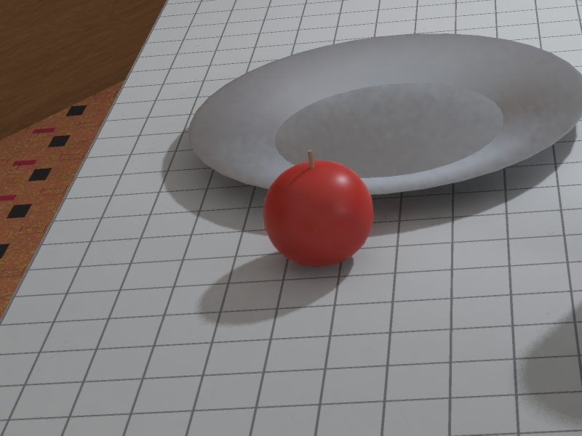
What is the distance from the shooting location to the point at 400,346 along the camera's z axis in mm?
765

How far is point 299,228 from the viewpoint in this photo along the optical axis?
81.9 centimetres

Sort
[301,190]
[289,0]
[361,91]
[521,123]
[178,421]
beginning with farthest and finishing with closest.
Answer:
1. [289,0]
2. [361,91]
3. [521,123]
4. [301,190]
5. [178,421]

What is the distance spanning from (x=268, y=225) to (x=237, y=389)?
11.9cm

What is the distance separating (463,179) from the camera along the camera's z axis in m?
0.882

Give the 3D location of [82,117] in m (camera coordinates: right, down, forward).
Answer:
(-0.446, -0.215, 3.247)

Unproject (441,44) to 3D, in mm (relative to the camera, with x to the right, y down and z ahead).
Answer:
(108, -124, 1089)

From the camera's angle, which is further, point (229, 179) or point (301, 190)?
point (229, 179)

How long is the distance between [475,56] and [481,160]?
0.550 feet

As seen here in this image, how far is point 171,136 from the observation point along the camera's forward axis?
3.424ft

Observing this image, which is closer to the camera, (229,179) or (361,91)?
(229,179)

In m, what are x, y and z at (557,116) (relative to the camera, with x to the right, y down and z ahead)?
(0.167, -0.064, 0.954)

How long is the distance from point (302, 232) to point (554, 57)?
298mm

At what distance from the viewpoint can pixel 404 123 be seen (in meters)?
1.003

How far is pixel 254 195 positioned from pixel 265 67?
17.0 centimetres

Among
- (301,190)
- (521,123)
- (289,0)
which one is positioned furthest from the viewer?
(289,0)

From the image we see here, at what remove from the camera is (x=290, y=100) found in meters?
1.055

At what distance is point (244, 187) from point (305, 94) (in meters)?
0.132

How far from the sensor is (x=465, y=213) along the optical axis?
2.907 ft

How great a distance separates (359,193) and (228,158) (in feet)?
0.508

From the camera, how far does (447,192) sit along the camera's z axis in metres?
0.913

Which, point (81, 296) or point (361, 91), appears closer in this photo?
point (81, 296)

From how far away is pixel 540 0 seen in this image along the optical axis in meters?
1.193
